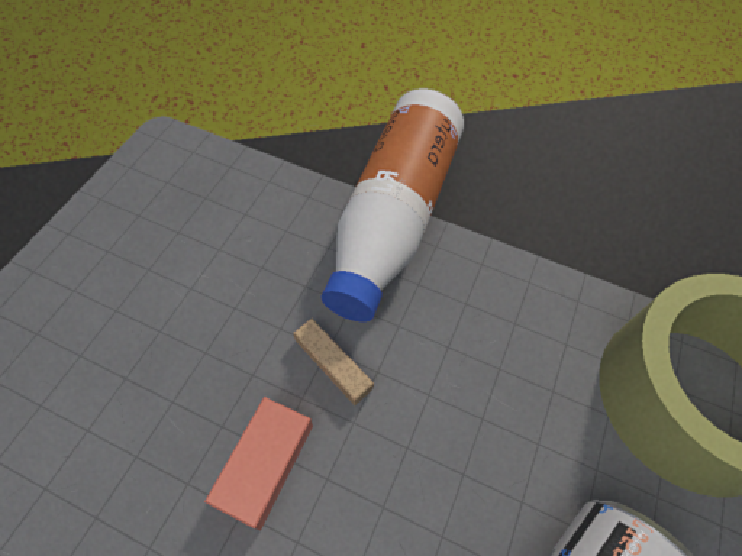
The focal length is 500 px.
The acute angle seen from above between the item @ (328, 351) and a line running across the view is 47°.
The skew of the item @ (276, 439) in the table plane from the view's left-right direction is 66°.
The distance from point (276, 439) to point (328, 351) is 5.2 centimetres.
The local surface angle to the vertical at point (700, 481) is 0°.
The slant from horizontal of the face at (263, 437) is 0°.
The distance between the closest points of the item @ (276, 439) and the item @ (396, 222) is 5.8 centimetres.
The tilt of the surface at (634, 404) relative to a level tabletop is 90°.
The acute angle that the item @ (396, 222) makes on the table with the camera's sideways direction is 70°.
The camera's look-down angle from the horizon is 60°.
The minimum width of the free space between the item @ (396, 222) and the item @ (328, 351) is 1.0 centimetres.
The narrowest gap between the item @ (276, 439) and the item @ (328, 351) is 2.3 centimetres.
